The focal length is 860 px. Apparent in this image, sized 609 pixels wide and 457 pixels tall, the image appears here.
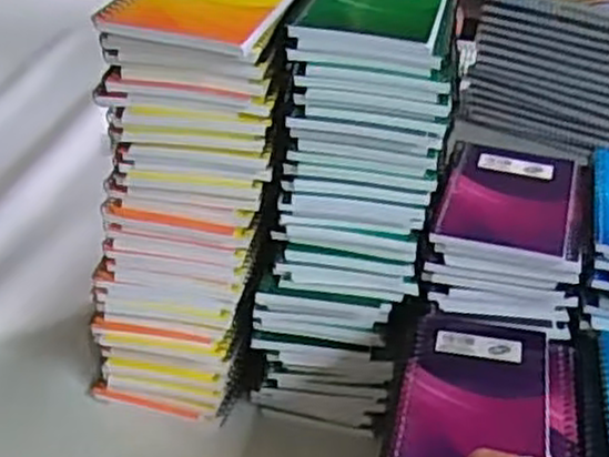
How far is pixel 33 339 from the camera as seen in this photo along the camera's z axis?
665mm

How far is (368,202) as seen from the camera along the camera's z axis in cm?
51.4

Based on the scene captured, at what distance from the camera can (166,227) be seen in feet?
1.762

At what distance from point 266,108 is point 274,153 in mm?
31

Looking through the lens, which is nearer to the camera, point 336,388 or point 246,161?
point 246,161

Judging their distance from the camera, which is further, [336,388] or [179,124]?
[336,388]

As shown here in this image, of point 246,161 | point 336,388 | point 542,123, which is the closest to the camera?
point 246,161

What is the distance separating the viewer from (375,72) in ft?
1.559

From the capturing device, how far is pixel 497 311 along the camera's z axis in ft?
1.758

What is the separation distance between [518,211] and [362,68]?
14.2 centimetres

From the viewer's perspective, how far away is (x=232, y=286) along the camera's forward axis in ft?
1.785

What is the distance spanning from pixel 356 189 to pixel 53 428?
268 millimetres

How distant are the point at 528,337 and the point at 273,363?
0.176 m

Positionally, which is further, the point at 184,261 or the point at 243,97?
the point at 184,261

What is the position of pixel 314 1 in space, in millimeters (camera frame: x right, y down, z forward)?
(6, -136, 513)

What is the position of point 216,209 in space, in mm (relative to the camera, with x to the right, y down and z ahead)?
(-53, -12, 527)

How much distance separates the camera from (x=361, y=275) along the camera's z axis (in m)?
0.544

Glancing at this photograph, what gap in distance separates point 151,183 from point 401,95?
0.160 meters

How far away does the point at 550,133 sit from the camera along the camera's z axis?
3.262 ft

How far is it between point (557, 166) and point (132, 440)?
34.5cm

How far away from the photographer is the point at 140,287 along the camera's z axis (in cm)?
55.8

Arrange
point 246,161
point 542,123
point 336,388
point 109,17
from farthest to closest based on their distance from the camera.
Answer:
1. point 542,123
2. point 336,388
3. point 246,161
4. point 109,17

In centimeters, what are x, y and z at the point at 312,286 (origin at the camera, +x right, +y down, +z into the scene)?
(0.5, 3.7, 55.0)
